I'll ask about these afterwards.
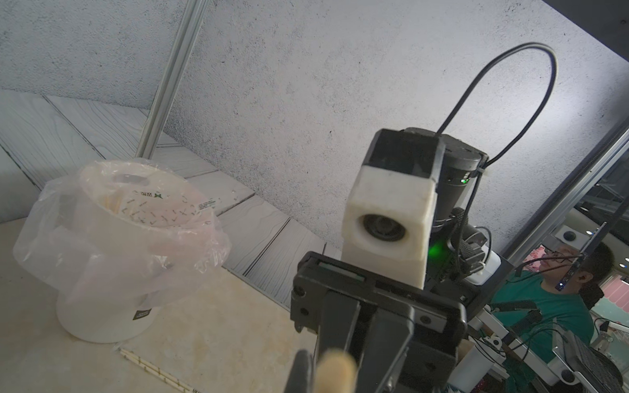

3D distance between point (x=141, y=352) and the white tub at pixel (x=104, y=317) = 9.7 cm
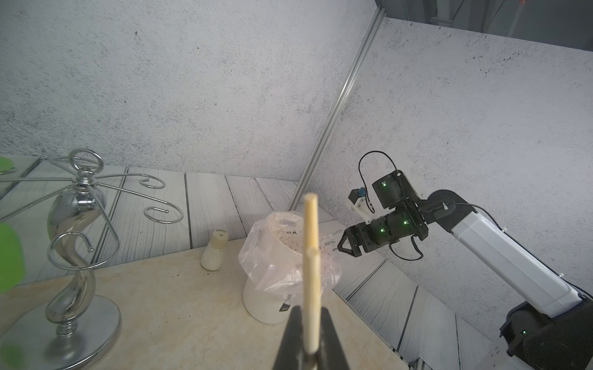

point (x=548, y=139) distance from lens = 53.0 cm
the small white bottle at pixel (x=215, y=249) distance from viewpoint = 61.3 cm
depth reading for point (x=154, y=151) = 48.3 cm
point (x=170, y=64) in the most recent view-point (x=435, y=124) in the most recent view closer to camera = point (x=170, y=64) in the most recent view
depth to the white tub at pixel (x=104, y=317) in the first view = 40.0 cm
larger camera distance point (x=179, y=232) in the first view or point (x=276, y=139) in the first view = point (x=276, y=139) in the first view
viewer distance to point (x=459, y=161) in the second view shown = 64.1 cm
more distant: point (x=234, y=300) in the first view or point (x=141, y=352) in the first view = point (x=234, y=300) in the first view
